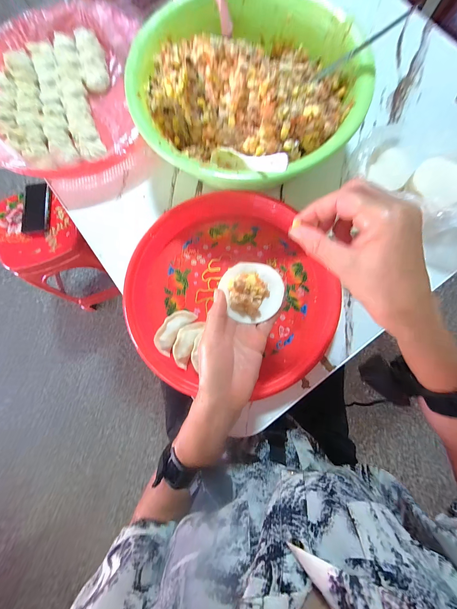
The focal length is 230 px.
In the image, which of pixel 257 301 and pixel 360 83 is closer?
pixel 257 301

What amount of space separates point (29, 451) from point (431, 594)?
4.228 feet

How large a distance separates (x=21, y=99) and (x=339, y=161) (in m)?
0.585

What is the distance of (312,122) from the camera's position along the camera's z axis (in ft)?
0.963

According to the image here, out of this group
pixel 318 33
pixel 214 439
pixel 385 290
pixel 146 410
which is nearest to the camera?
pixel 385 290

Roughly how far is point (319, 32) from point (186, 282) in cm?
43.1

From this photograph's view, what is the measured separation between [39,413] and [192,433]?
3.593 ft

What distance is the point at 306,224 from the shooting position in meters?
0.210

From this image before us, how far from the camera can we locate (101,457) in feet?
3.067

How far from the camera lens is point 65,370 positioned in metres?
1.008

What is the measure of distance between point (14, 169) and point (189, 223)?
286 millimetres

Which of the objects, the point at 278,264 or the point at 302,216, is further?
the point at 278,264

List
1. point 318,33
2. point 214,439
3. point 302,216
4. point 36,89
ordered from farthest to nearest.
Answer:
1. point 36,89
2. point 318,33
3. point 214,439
4. point 302,216

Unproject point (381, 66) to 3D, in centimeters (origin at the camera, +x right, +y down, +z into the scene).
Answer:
(28.7, -44.8, 42.9)

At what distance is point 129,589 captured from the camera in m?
0.189

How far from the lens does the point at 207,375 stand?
229 millimetres

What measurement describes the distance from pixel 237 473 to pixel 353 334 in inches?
10.09

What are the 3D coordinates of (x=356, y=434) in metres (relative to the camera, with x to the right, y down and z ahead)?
(0.505, 0.511, 0.899)

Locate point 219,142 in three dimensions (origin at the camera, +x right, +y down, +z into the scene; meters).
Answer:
(-0.014, -0.244, 0.344)

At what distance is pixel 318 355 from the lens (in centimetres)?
32.6

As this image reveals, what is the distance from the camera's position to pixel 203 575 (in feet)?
0.565

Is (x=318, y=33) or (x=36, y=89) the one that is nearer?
(x=318, y=33)

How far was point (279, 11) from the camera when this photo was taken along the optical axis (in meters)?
0.359
